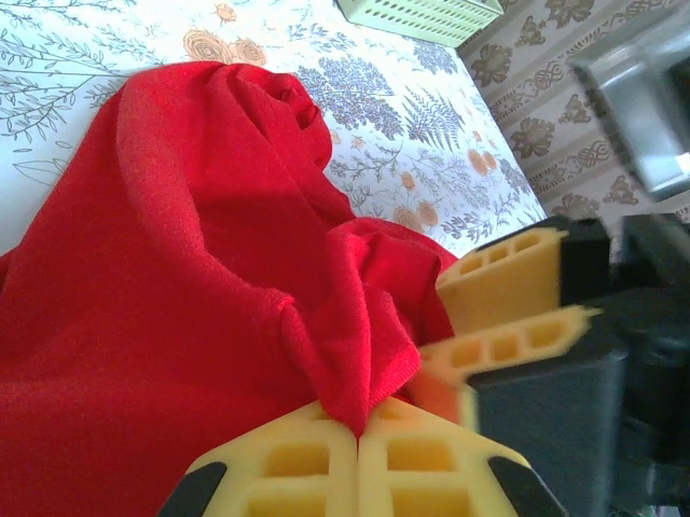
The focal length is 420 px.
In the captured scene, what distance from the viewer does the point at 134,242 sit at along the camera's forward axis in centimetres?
18.3

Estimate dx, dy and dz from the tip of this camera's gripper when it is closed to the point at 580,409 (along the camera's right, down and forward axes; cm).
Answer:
(5.5, 0.3, 0.8)

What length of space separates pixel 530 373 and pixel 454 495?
54mm

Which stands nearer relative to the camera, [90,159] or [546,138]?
[90,159]

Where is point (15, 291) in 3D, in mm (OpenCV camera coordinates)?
(-130, 13, 162)

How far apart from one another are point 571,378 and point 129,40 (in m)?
0.32

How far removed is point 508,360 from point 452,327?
0.06 m

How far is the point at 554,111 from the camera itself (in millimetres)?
650

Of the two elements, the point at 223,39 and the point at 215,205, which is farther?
the point at 223,39

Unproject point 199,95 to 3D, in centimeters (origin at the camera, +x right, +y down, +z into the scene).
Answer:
(-9.6, -10.6, 27.0)

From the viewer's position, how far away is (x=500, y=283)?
162mm

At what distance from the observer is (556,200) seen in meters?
0.68

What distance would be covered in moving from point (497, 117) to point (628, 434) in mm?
691

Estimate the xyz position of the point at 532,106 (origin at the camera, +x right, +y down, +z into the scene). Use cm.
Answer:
(29.5, -24.6, 67.0)

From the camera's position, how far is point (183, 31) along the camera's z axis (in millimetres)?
308

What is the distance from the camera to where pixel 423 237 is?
387 millimetres

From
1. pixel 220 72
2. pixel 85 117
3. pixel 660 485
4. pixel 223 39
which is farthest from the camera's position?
pixel 223 39

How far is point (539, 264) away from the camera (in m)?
0.15

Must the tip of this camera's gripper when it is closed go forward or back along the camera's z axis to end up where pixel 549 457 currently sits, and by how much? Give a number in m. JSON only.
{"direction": "forward", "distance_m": 0.018}

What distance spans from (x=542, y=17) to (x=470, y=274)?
641 millimetres

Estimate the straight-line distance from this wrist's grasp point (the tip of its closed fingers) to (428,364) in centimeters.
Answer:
4.1

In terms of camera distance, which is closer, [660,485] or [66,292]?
[660,485]

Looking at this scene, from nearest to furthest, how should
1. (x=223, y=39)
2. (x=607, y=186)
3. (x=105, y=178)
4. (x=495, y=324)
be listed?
1. (x=495, y=324)
2. (x=105, y=178)
3. (x=223, y=39)
4. (x=607, y=186)

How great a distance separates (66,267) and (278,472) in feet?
0.50

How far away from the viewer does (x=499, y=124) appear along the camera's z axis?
2.332ft

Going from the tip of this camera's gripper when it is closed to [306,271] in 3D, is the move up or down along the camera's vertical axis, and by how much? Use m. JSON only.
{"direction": "up", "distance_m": 0.027}

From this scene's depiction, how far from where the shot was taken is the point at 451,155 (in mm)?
511
